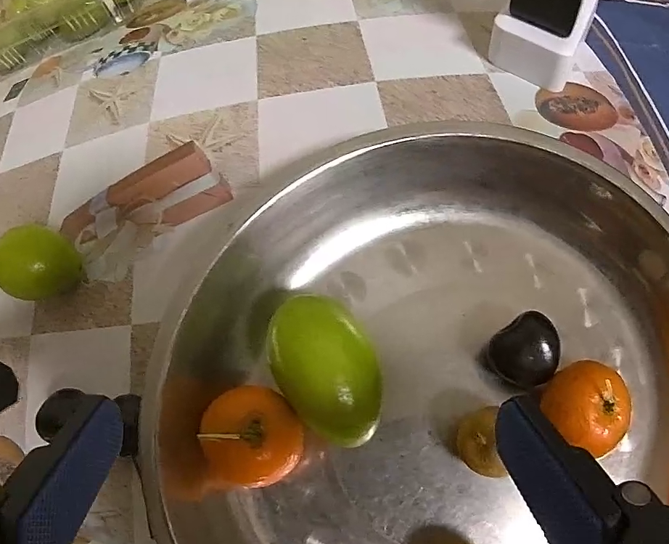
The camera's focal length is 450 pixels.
### Depth comparison between the spot at pixel <6, 120> and the spot at pixel <25, 450>: which is farther?
The spot at pixel <6, 120>.

### Which is nearest the camera out of the spot at pixel <564, 285> and the spot at pixel <353, 101>?
The spot at pixel <564, 285>.

### The spot at pixel <445, 331> is how far from the camera (meters)?
0.174 m.

### please estimate depth for the spot at pixel <148, 314>
Report lengths in meters.
0.191 m.

### Find the depth of the spot at pixel <128, 300>. Report lengths in meters.
0.195 m.

